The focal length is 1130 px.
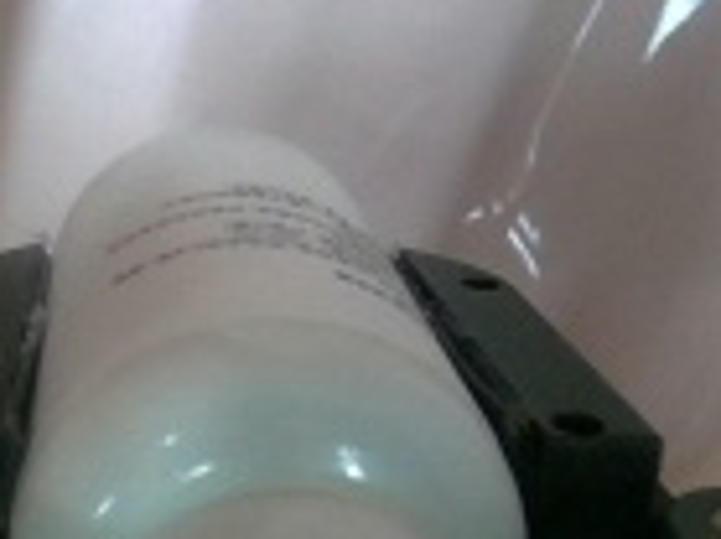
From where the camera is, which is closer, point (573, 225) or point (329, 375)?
point (329, 375)

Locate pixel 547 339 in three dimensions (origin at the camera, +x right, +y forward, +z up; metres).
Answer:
(0.014, 0.093, -0.006)

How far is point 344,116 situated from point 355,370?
0.08 meters

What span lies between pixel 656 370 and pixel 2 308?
0.355 ft

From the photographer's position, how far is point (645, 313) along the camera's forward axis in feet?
0.55

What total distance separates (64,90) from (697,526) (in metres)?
0.10

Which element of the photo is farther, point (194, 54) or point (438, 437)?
point (194, 54)

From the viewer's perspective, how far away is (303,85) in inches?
5.76

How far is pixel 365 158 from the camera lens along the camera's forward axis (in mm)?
152

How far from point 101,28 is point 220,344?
0.08m

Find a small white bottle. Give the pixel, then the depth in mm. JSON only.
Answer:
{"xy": [251, 427], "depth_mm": 69}

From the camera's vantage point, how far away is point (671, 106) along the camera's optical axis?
155 mm

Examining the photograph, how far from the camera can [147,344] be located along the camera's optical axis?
0.07 m

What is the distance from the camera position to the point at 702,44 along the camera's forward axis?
152 millimetres

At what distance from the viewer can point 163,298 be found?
77mm

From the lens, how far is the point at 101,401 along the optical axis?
7.1 cm

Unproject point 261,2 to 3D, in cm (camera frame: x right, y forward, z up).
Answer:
(-1.3, 14.1, 3.3)
